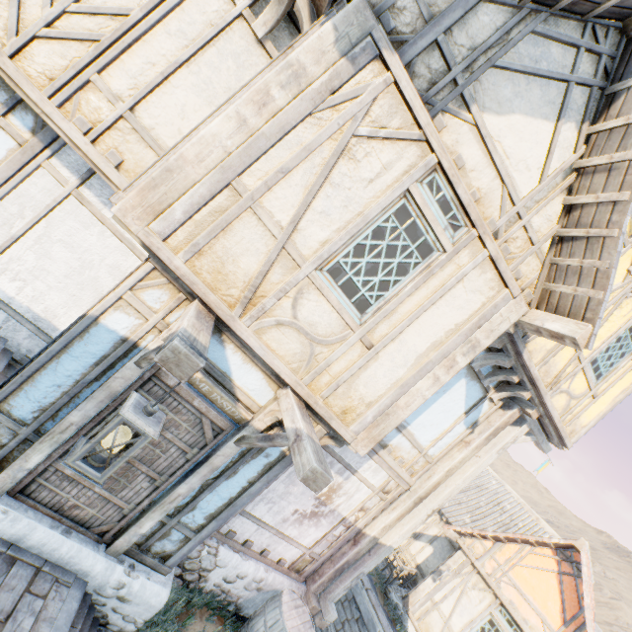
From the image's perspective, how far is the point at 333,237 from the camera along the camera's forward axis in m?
3.40

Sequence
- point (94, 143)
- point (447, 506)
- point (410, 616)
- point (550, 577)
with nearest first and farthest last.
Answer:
point (94, 143) < point (550, 577) < point (410, 616) < point (447, 506)

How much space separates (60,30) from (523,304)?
622cm

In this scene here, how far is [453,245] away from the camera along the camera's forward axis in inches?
148

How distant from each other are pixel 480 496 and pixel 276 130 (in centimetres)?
1764

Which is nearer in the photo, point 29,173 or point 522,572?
point 29,173

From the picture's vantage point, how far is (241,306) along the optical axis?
3328 millimetres

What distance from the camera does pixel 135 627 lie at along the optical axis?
401cm

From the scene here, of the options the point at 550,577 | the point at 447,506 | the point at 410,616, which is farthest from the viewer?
the point at 447,506

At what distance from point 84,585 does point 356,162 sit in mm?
5598

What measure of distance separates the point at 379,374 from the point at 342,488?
324 cm

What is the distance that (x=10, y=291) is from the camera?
4.31m

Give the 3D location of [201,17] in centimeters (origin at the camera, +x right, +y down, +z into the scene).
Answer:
(-129, -337, 357)

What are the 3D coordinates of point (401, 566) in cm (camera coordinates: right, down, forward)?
(326, 954, 1205)

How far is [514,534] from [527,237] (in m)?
10.4

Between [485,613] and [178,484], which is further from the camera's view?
[485,613]

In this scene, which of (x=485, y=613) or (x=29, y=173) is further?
(x=485, y=613)

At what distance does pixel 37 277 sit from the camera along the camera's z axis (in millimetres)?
4340

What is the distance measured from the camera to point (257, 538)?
577 cm

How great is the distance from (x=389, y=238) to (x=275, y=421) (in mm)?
2500

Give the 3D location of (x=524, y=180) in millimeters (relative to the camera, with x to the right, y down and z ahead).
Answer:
(2649, -1722, 4008)

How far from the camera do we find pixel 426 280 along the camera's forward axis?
3764mm

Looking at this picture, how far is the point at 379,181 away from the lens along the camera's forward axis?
11.0ft
